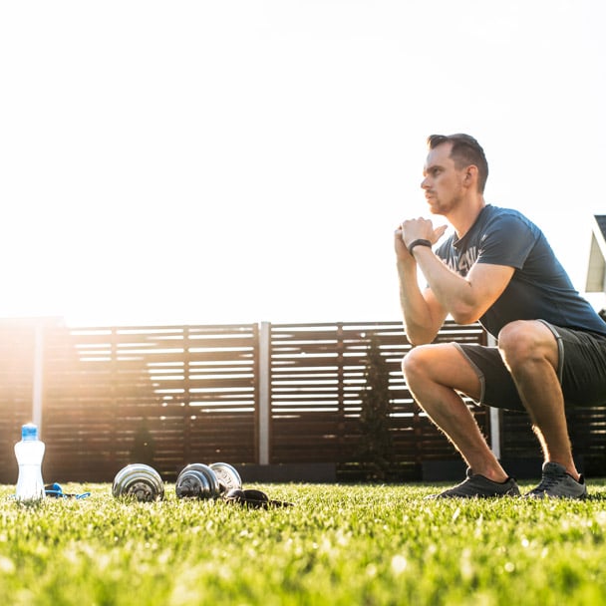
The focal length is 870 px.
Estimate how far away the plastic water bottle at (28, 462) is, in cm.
423.4
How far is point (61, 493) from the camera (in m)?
4.53
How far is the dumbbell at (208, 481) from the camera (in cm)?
392.0
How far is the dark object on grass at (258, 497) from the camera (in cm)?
316.6
